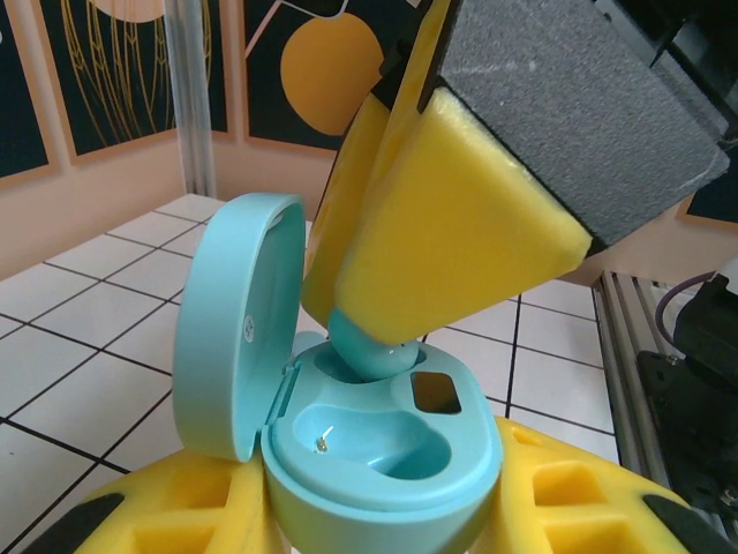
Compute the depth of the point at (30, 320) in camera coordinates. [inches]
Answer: 19.2 in
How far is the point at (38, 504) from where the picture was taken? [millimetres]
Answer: 320 mm
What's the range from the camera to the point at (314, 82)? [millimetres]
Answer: 729 mm
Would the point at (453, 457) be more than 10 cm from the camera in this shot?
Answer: no
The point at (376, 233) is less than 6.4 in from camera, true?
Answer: yes
